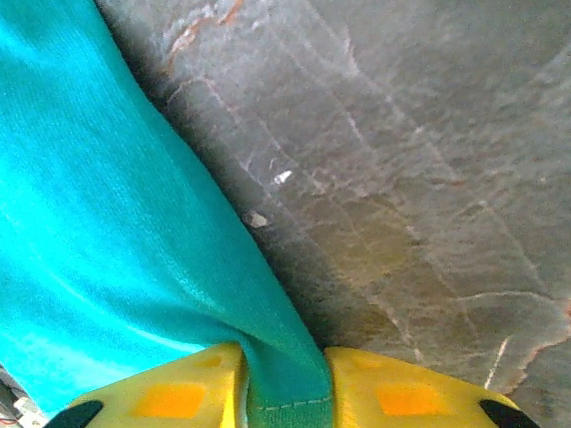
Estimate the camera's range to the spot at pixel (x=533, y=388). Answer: 67 mm
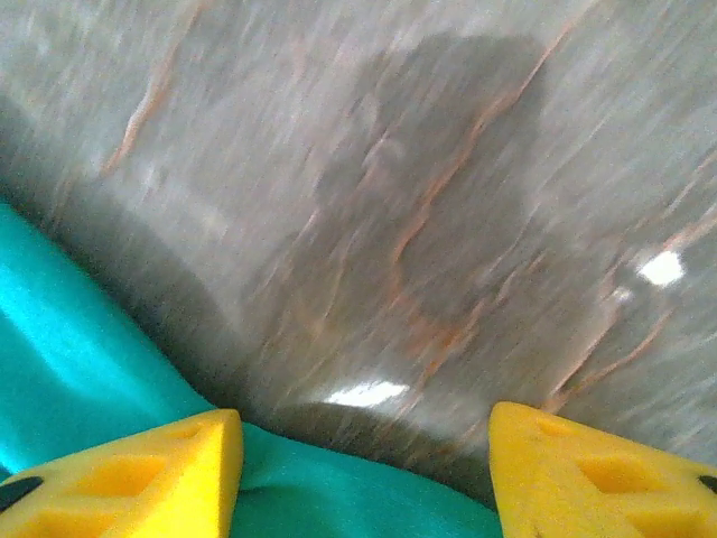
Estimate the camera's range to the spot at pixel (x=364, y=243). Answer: 82 mm
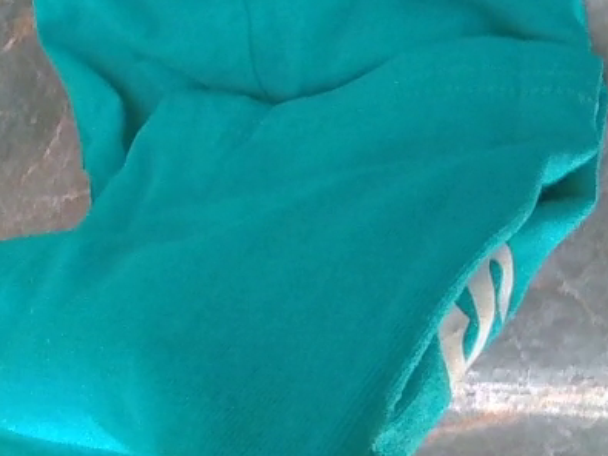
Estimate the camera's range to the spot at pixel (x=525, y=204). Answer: 130 mm
